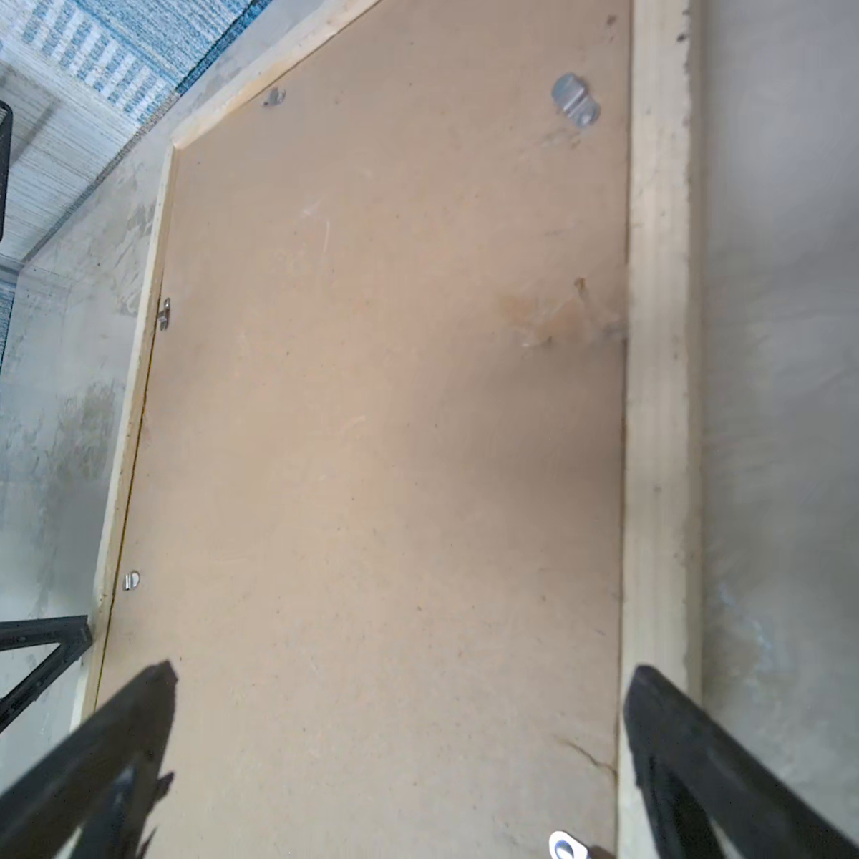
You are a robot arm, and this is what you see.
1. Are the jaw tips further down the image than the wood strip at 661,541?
Yes.
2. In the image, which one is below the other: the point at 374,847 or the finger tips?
The point at 374,847 appears below the finger tips in the image.
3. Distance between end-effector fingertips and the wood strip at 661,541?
Distance from the claw tips to the wood strip at 661,541 is estimated at 8.3 centimeters.
